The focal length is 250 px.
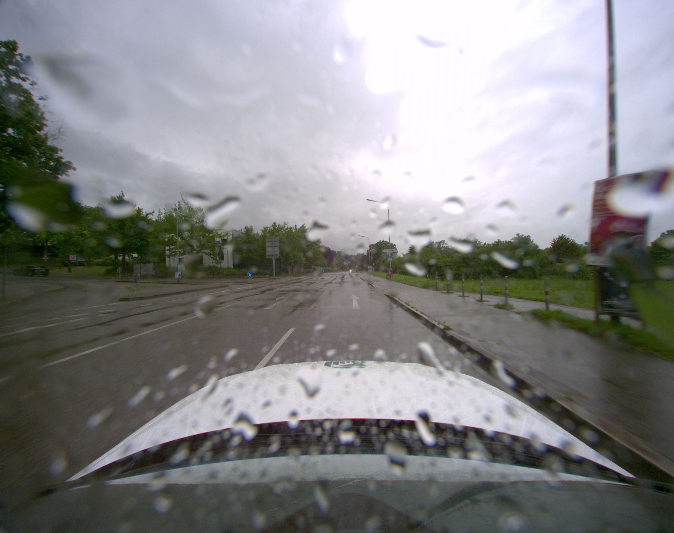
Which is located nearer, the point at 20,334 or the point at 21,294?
the point at 20,334

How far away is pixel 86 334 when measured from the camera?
6.11 m

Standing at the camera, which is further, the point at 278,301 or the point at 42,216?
the point at 42,216

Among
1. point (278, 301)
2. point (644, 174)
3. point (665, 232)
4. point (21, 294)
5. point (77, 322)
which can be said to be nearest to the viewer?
point (644, 174)

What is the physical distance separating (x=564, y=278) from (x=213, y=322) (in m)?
63.9

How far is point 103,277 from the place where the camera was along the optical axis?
4137 cm

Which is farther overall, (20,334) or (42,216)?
(42,216)

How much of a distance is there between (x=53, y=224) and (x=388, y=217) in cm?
5575

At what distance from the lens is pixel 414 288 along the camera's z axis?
15536 millimetres

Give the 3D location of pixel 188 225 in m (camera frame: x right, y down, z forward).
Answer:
(-24.75, -6.21, 40.61)

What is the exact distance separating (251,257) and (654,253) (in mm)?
84601

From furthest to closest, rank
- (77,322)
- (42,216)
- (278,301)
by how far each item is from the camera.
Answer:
(42,216) > (278,301) > (77,322)

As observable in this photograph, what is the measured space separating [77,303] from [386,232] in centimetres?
2435

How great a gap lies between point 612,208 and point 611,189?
348 mm

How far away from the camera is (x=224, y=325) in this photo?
6679 millimetres

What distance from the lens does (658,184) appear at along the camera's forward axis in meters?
4.14

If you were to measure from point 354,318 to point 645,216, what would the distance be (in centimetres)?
623

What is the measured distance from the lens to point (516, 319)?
5990 mm

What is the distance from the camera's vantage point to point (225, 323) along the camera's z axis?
699 centimetres

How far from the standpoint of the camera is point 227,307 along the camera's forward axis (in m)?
9.91

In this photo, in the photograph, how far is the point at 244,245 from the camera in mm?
48833

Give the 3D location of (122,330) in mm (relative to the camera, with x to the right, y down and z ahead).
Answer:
(-5583, 1634, 6418)

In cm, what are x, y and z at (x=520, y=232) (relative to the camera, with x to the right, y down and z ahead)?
(3907, -695, 5522)
